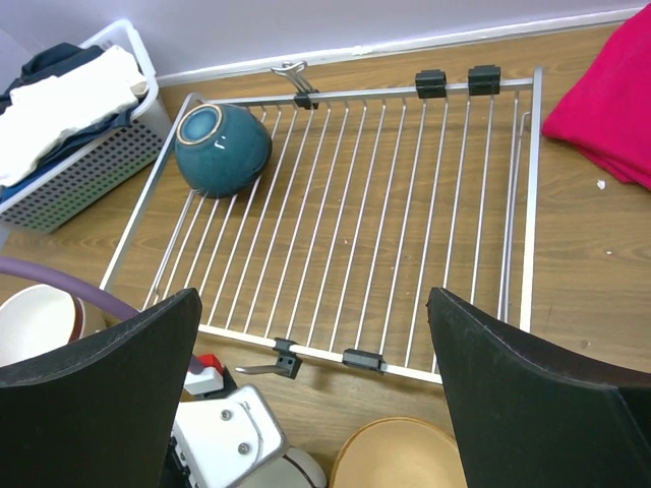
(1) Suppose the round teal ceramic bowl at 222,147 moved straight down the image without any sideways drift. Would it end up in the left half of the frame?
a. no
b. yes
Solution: b
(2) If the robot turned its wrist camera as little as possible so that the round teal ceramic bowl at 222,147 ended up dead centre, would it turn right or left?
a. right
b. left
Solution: b
